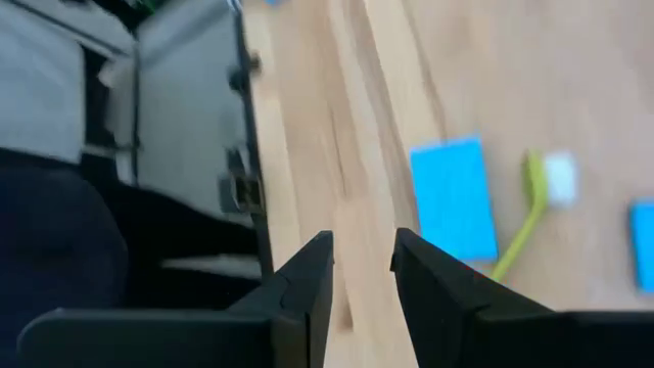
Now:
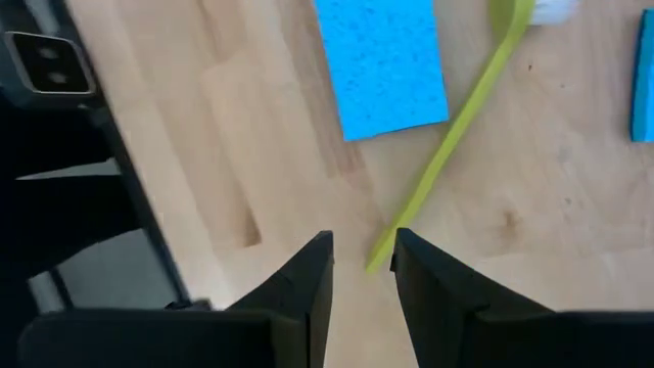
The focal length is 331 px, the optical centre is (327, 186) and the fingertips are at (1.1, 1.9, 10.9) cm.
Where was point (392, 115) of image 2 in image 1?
[457, 242]
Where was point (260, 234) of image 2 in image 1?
[352, 320]
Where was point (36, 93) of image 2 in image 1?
[237, 204]
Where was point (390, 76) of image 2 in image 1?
[457, 219]
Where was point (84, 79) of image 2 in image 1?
[259, 200]
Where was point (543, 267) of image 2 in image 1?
out of view
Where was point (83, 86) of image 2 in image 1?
[257, 204]
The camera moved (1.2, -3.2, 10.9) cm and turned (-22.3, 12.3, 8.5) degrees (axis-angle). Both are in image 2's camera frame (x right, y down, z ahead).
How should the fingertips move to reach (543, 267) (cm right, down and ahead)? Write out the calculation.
Match in image 1: out of view, so can't triangulate
Estimated depth: about 19.0 cm
Right of the camera = (x - centre x) * depth / focal length = (543 - 327) * 19.0 / 331 = 12.4 cm
Down from the camera = (y - centre y) * depth / focal length = (267 - 186) * 19.0 / 331 = 4.6 cm
Offset = (right, down, depth) - fingertips = (12.4, 4.6, 19.0) - (1.1, 1.9, 10.9) = (11.3, 2.7, 8.1) cm
Between the fingers? no
